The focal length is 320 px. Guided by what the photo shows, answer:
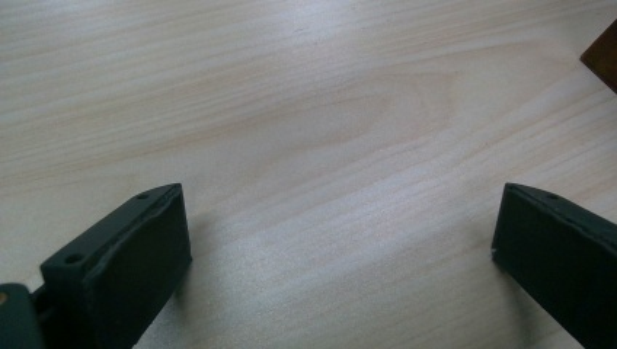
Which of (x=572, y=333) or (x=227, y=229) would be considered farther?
(x=227, y=229)

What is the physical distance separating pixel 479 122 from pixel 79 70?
0.16 m

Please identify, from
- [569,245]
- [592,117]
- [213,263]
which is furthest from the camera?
[592,117]

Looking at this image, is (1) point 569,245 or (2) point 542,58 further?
(2) point 542,58

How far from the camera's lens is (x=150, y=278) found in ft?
0.21

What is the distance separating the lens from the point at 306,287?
0.09m

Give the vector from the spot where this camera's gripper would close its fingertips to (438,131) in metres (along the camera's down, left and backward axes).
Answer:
(-0.022, -0.038, -0.004)

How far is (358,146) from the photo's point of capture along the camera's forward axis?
113 mm

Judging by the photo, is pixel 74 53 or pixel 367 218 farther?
pixel 74 53

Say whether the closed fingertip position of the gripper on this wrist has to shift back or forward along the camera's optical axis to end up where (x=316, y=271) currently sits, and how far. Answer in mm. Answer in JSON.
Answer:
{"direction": "back", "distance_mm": 19}

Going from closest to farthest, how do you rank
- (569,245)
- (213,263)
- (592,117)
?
1. (569,245)
2. (213,263)
3. (592,117)

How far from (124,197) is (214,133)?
0.04 meters

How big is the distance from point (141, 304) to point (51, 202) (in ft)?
0.23

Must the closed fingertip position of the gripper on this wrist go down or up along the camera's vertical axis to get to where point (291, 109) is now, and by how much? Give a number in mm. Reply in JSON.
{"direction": "up", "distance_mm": 31}

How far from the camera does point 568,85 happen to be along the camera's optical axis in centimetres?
12.6

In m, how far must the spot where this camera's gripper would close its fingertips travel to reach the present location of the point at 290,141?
0.03

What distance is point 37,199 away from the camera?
0.10 metres

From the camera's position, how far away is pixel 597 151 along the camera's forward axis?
112mm

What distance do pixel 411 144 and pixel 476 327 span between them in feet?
0.20

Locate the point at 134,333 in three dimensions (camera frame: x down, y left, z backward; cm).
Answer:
(3.2, 3.4, -6.2)

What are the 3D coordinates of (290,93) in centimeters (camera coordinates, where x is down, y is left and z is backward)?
(-3.2, 0.7, -12.5)

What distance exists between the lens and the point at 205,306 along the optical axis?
89 mm

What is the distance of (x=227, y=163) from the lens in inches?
4.33

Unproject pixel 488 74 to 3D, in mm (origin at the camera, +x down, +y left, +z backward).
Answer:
(-41, -75, -129)

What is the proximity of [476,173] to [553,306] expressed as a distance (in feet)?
0.16

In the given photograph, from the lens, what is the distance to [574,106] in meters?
0.12

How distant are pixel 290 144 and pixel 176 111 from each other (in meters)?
0.05
